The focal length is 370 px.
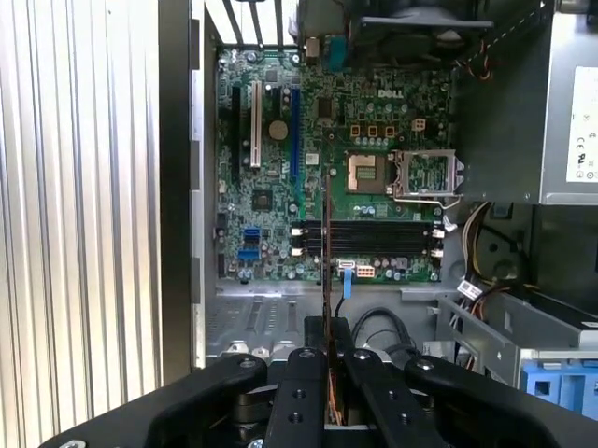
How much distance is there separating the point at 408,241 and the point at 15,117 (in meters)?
0.454

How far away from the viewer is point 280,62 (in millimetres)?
383

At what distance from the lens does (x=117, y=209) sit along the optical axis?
0.408 m

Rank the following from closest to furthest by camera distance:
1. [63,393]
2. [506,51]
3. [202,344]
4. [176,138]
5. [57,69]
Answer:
[176,138]
[202,344]
[506,51]
[57,69]
[63,393]

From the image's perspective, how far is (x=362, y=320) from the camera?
41.7 cm

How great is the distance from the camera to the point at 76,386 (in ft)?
1.389

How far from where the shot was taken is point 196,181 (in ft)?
0.794

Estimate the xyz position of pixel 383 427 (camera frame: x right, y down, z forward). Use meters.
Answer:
(0.017, 0.041, 0.075)

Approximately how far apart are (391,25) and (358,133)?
139mm

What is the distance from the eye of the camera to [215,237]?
39.1 cm

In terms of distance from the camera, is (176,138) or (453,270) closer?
(176,138)

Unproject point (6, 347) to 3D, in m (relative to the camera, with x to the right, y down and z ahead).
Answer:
(-0.339, 0.138, 0.422)

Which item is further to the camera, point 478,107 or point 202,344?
point 478,107

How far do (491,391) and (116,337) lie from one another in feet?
1.397

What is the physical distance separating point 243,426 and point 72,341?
0.409 meters

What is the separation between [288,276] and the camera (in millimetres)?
404

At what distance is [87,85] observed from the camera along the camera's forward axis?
1.292 feet
